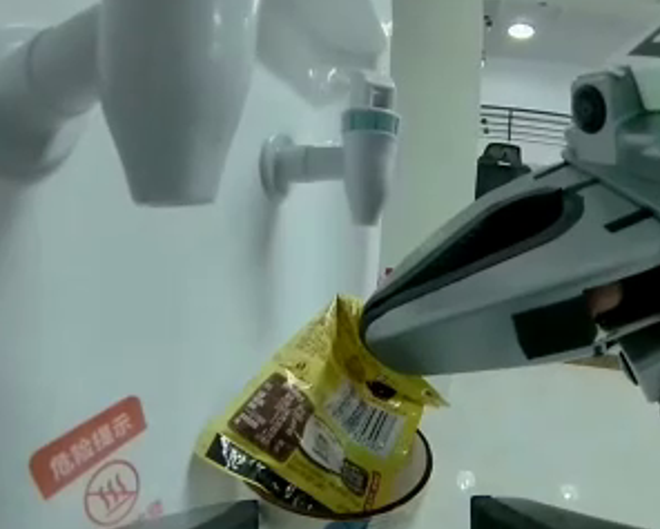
Please tell me whether the surface at (137, 293) or the surface at (299, 50) is farther from the camera.
surface at (299, 50)
Determine whether the surface at (614, 168) or the surface at (415, 168) is closer to the camera.
surface at (614, 168)
Is the surface at (634, 342) at less than 0.05m from the camera?
Nope
How far is the surface at (328, 50) from where the picture was taken, in m? No need to be exact.
0.18
Could you tell me how far apart the surface at (415, 168) and the surface at (614, 168) really are, in m? No need to be exact.
1.26
